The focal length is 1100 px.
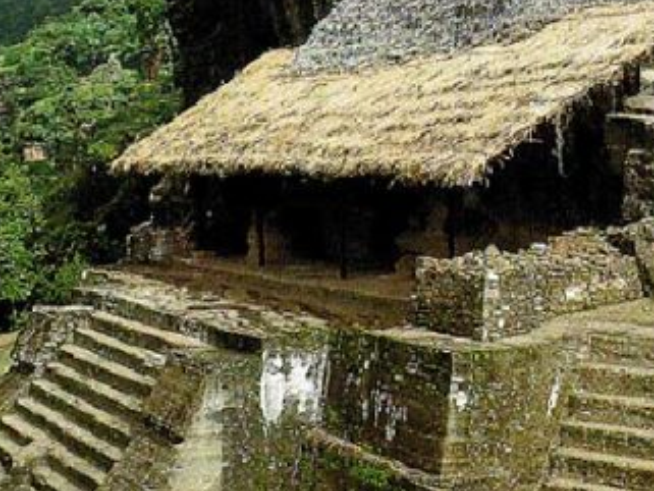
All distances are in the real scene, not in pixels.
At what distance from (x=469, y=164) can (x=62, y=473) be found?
4.65m

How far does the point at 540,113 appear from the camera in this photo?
8626 mm

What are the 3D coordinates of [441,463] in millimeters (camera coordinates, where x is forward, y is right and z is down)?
(6834, 716, 1363)

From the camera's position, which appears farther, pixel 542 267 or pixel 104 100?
pixel 104 100

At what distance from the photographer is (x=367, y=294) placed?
11.2 m

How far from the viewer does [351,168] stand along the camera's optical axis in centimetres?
995

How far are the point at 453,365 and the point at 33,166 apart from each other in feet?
86.7

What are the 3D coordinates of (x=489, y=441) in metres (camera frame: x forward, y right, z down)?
(7.00, 1.05, 1.25)

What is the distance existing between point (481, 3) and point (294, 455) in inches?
235

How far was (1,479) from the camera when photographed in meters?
10.4

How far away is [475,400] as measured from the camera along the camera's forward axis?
6944 millimetres

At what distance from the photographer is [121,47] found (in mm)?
40864

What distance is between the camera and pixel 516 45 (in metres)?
10.8

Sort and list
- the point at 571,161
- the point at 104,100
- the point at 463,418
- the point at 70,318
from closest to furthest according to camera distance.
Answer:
the point at 463,418 → the point at 571,161 → the point at 70,318 → the point at 104,100

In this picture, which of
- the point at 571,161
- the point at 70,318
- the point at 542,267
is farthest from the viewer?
the point at 70,318

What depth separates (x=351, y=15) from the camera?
14411 millimetres

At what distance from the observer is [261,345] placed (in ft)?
28.8

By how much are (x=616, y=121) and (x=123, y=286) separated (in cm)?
634

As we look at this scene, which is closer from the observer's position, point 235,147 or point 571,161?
point 571,161

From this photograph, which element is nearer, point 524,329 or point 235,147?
point 524,329

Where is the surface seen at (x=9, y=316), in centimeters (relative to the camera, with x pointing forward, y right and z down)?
(2341, -672, 151)

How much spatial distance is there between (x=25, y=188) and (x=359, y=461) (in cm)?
2281

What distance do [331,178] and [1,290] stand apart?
45.2 feet
